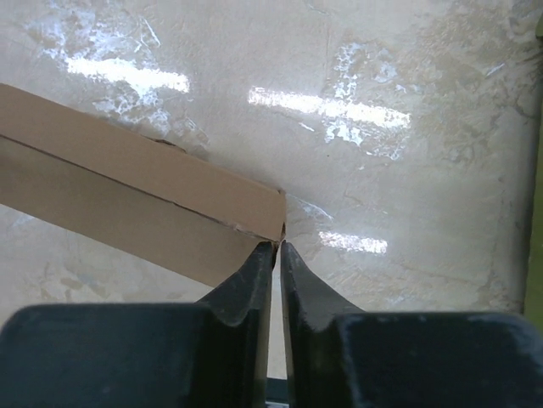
Input: How far away does the point at (57, 80) sit from the point where this was shot?
Output: It's roughly 25.4 cm from the lens.
Input: Report the depth value at the point at (72, 74).
Output: Depth: 25.3 cm.
Input: Estimate how far from the lens the point at (398, 246) is.
Output: That's 28.1 cm.
Input: From the viewpoint of this shot, is the point at (403, 272) under 10 cm away? (yes/no)
Output: no
Input: Could you tell me how far apart the point at (72, 74) and the point at (421, 106) really are?
Output: It's about 27.0 cm.
Input: Estimate the camera's range to the point at (421, 106).
Output: Depth: 25.8 cm.
Input: How much distance separates the camera from the point at (338, 180)?
Output: Close to 27.0 cm.
Input: What distance separates the point at (495, 61) from the camera?
Output: I'd estimate 25.2 cm.
